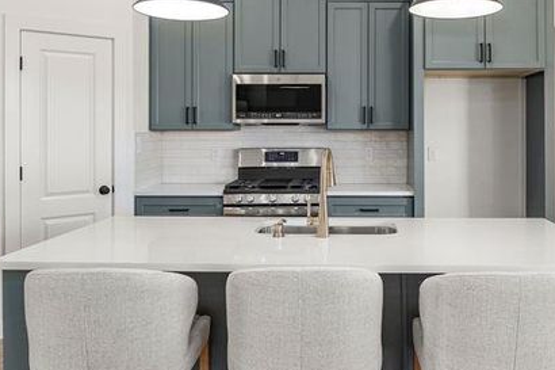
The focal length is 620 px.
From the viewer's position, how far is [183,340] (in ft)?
6.61

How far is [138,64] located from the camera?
4.67 meters

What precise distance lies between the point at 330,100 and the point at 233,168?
1.03m

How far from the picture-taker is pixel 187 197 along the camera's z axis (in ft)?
14.7

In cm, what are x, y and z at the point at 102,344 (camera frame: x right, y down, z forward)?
(-52, 47, 193)

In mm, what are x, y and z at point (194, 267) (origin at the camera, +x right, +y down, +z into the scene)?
(-273, 270, 2102)

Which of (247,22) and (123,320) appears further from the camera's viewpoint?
(247,22)

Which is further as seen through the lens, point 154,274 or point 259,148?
point 259,148

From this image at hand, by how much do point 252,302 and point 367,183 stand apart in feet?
10.6

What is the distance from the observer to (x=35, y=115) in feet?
13.4

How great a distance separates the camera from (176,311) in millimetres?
1970

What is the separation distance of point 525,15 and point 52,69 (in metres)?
3.30

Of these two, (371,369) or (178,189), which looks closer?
(371,369)

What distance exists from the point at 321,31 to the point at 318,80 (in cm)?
37

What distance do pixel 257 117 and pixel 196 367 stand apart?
8.23 feet

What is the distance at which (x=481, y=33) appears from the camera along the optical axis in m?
4.24

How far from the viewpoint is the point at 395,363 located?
2418mm

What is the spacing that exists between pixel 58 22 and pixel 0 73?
51 cm

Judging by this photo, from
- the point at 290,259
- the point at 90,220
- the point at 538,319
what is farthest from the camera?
the point at 90,220

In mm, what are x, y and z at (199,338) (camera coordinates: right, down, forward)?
(-264, 521, 2195)

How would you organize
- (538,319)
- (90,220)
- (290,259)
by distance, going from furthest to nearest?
(90,220) > (290,259) > (538,319)

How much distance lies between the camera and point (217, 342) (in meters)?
2.46

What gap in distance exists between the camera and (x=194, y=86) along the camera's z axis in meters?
4.79
